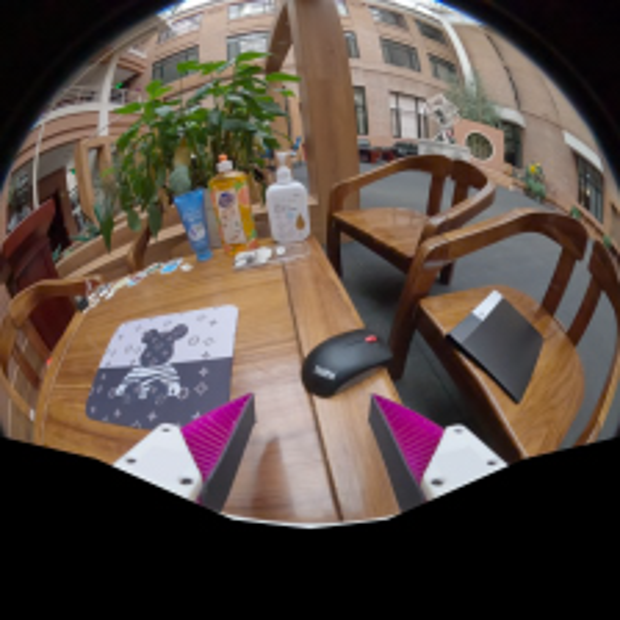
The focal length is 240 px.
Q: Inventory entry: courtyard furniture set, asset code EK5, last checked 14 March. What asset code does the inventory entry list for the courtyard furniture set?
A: The asset code listed is EK5.
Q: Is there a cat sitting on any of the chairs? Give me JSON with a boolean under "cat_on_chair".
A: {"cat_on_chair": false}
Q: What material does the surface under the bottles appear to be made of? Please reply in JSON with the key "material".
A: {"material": "wood"}
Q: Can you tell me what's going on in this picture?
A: A gripper with two magenta-lined fingers is held over a table with a computer mouse, a mouse pad with a cartoon bear, some bottles and a blue tube, with chairs, plants and a brick building around it.
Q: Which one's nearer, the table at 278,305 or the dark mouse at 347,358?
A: The dark mouse
